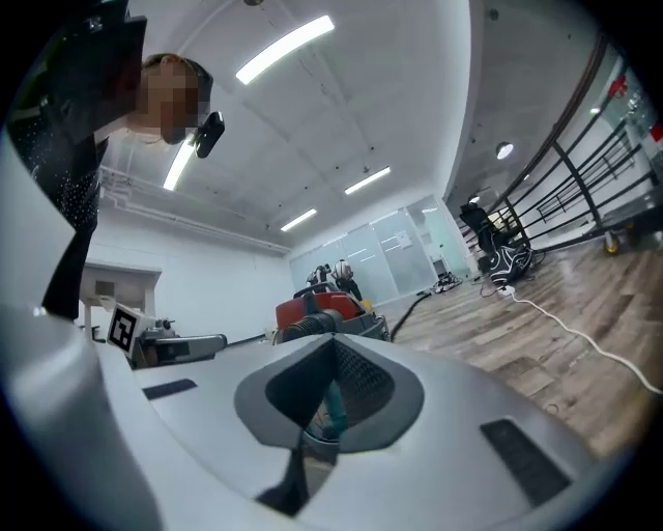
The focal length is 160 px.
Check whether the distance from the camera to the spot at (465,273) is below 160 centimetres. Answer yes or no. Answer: no
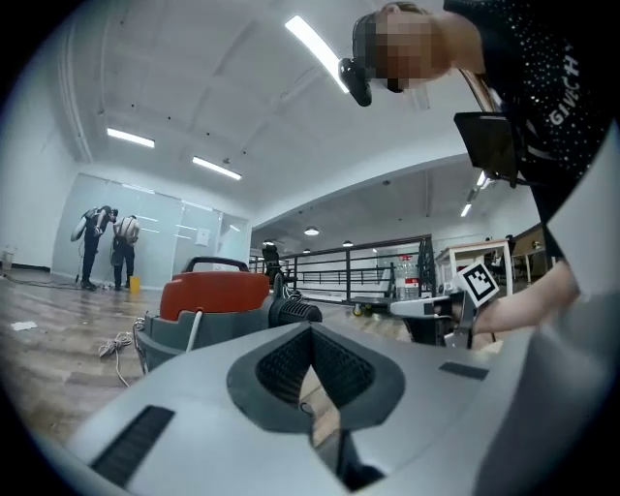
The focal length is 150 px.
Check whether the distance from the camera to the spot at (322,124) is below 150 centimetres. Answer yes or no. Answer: no
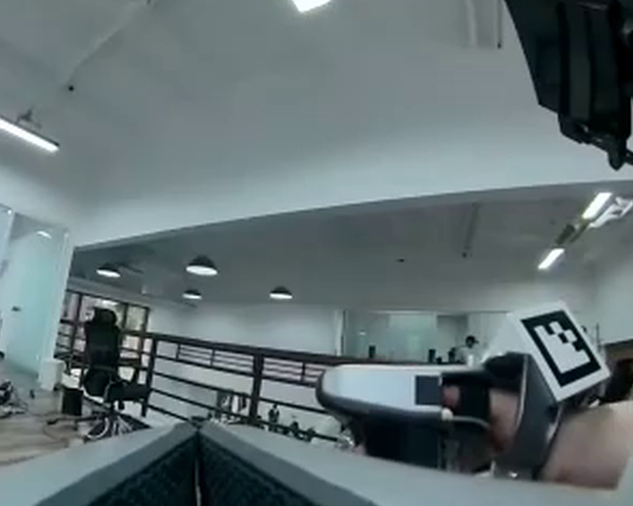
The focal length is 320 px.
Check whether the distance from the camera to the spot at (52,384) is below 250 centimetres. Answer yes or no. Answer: no
